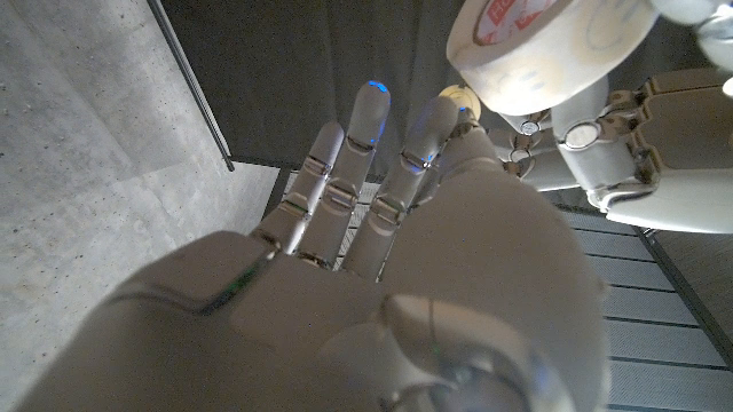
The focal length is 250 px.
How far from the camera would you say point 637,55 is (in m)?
0.547

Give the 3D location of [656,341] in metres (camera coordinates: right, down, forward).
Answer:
(1.442, 0.591, 1.285)

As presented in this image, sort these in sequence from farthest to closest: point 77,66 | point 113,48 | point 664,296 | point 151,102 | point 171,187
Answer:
point 664,296
point 171,187
point 151,102
point 113,48
point 77,66

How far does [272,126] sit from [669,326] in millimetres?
2076

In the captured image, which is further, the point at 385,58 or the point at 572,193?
the point at 572,193

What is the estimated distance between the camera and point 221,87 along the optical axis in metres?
0.707

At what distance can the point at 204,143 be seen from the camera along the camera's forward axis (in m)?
0.921

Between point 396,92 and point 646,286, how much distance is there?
1791mm

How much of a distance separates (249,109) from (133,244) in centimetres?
45.5

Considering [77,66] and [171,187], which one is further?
[171,187]

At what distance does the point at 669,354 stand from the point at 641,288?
1.001 feet

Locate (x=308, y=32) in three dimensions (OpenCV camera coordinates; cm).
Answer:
(-14.4, -38.8, 58.6)

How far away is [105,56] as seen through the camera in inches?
21.77

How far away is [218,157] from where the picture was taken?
1.009 meters

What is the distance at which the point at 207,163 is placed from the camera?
37.47 inches

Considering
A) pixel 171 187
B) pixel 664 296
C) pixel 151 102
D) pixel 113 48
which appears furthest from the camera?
pixel 664 296

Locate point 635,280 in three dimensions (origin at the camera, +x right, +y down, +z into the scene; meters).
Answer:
(1.503, 0.348, 1.448)

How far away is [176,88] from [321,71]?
0.468 m

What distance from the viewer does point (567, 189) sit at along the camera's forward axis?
0.812 metres

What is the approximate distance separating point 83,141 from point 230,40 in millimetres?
369

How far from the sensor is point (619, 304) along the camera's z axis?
1389mm

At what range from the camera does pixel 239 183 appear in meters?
1.214

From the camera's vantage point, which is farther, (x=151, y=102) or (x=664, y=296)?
(x=664, y=296)
